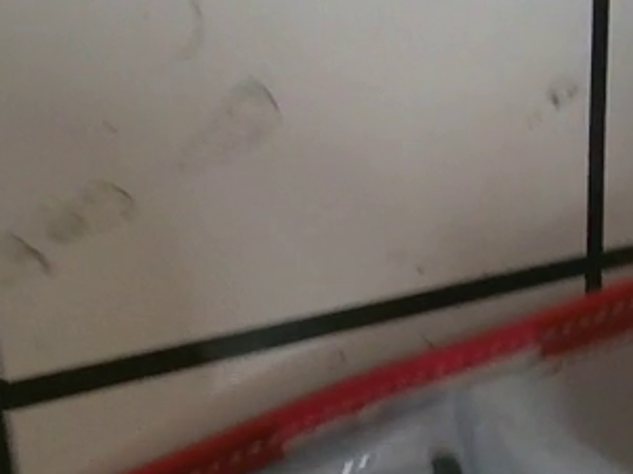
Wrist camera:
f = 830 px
What is the depth value of the surface at (583,226)? (in cm) Leave out the unit.
Answer:
14.1
What is the depth value of the surface at (349,429)? (in cm) Leave out the unit.
Answer:
12.2
What is the depth value of the surface at (90,324)? (in cm) Leave out the unit.
Answer:
10.4
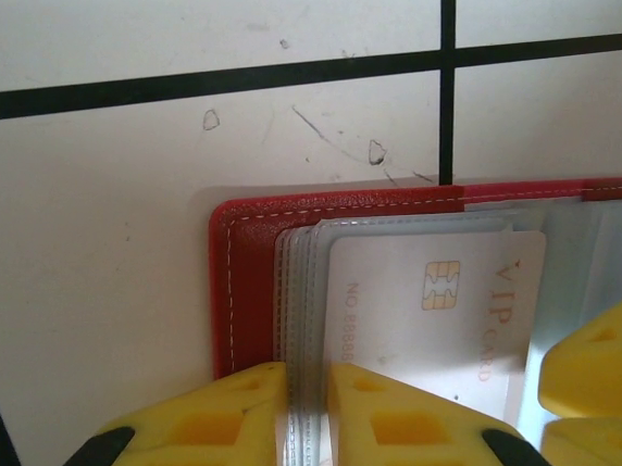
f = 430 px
What is the depth value of the surface at (607,40)? (in cm) Leave out the unit.
Answer:
10.8
What is the depth value of the surface at (199,186)? (in cm) Leave out the unit.
Answer:
7.8
What is the depth value of the surface at (455,296)? (in cm) Leave out the unit.
Answer:
9.9
